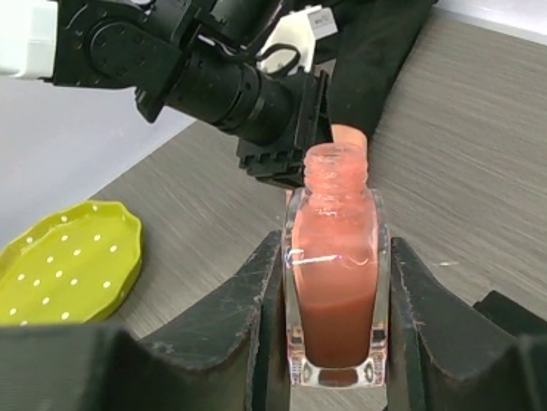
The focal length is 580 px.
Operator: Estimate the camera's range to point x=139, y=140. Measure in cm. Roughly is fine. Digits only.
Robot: 85
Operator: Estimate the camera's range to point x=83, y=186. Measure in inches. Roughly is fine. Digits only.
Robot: 33
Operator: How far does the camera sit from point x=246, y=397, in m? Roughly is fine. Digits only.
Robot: 0.07
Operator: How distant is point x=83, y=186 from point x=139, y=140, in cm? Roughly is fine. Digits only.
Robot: 10
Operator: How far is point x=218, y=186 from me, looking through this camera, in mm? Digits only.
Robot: 690
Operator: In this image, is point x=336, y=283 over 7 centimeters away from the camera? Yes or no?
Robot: Yes.
